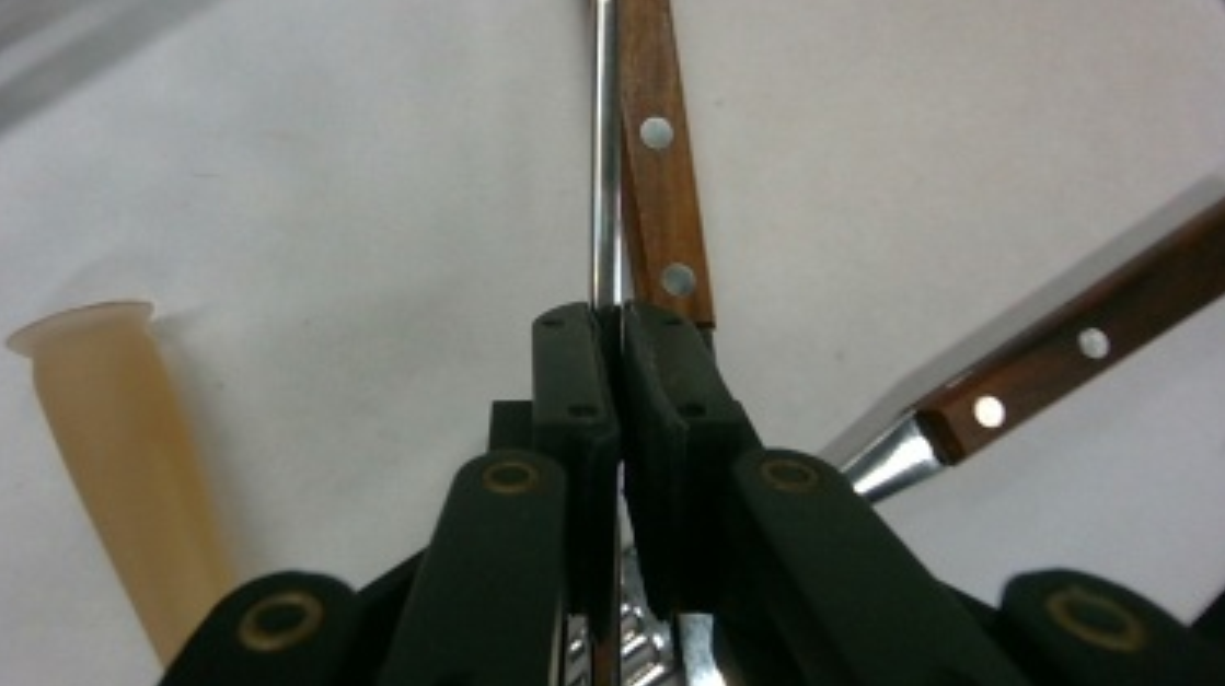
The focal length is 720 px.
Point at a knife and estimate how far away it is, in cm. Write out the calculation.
Position in the image: (1183, 270)
Opposite edges: (1036, 322), (1078, 384)
Apparent size = sqrt((1078 - 1036)^2 + (384 - 322)^2) = 75 px
Physical size ≈ 1.4 cm
Distance = focal length * physical size / apparent size = 720 * 1.4 / 75 = 13.4 cm
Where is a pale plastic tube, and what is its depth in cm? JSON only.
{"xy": [106, 395], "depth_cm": 11.1}
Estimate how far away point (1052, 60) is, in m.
0.16
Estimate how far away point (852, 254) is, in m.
0.14
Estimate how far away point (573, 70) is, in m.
0.14
